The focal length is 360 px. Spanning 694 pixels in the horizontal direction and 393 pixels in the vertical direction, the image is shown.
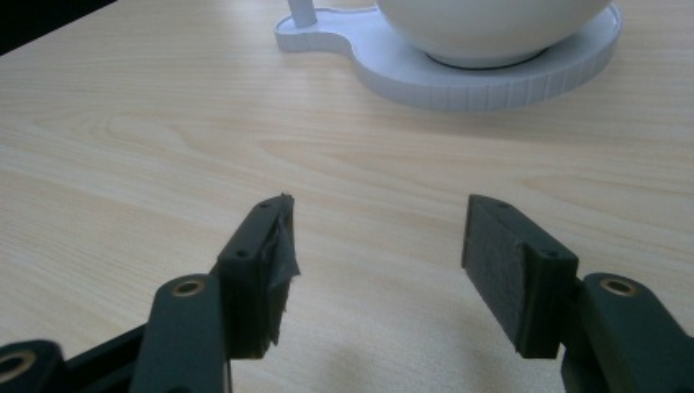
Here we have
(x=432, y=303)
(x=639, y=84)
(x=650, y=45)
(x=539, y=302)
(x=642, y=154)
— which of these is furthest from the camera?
(x=650, y=45)

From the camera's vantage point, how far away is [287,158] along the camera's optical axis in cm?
20.4

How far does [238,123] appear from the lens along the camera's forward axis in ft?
0.791

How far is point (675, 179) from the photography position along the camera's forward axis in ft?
0.480

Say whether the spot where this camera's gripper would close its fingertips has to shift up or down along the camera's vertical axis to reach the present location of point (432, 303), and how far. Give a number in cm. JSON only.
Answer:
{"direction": "down", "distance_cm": 3.2}

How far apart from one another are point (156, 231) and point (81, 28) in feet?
1.610

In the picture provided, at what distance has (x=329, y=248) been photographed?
0.508 feet

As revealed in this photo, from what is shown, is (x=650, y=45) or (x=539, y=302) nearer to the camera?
(x=539, y=302)

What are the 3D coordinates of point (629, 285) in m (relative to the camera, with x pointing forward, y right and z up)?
(0.063, 0.051, -0.016)

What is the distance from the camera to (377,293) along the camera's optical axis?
0.136 m

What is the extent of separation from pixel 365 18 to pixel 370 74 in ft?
0.292

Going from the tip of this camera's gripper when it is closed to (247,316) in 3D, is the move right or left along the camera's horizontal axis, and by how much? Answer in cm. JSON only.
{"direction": "left", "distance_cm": 2.8}

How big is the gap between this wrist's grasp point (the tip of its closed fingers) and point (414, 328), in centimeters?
4.4

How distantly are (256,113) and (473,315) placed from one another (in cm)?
19.0

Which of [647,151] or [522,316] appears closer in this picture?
[522,316]

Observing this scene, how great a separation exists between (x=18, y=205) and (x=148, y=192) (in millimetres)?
92

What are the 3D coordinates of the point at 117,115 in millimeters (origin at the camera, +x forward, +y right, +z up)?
(285, -185, 65)

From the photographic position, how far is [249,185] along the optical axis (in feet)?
0.636

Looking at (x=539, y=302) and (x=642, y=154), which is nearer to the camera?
(x=539, y=302)

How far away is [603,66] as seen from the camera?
205mm

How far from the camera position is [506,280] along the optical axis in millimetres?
78

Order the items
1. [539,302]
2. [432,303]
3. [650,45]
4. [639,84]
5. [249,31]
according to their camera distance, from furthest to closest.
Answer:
1. [249,31]
2. [650,45]
3. [639,84]
4. [432,303]
5. [539,302]

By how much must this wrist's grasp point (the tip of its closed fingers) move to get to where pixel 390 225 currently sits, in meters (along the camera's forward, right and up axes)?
(0.045, 0.011, -0.006)

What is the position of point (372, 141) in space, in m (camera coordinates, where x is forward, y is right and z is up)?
(0.200, 0.015, 0.031)

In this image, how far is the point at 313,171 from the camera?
0.193 meters

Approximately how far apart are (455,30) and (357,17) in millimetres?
148

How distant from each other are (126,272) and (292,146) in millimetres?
107
